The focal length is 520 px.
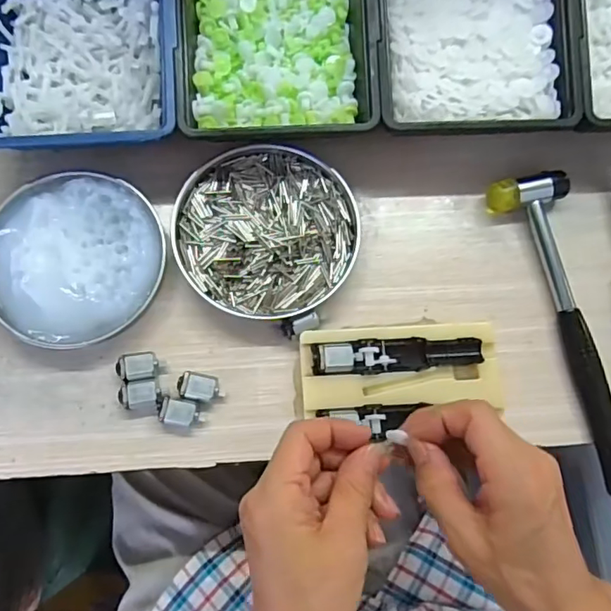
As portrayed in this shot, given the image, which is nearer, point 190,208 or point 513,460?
point 513,460

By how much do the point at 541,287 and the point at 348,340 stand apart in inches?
6.23

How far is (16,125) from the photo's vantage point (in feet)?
1.208

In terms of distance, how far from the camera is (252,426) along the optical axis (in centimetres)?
37.2

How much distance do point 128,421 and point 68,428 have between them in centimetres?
4.5

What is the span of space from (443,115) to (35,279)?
32.1cm

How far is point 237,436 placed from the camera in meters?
0.369

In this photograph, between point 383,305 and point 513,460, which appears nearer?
point 513,460

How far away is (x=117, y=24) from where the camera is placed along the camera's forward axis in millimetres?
408

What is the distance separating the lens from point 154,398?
363mm

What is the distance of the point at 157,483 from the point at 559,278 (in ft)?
1.273

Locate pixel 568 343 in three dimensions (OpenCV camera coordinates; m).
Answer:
(0.194, 0.028, 0.393)

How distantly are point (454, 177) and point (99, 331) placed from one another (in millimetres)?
342

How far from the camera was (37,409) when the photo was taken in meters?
0.363

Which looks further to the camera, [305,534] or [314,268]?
[314,268]

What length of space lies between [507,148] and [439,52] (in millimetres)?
114

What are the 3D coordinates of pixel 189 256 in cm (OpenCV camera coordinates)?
(-8.6, -3.6, 38.0)

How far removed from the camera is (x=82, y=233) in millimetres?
380

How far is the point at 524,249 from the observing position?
0.413m

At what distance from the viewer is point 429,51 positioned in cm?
39.8

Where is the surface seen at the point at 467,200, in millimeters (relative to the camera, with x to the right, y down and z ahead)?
(129, -84, 422)
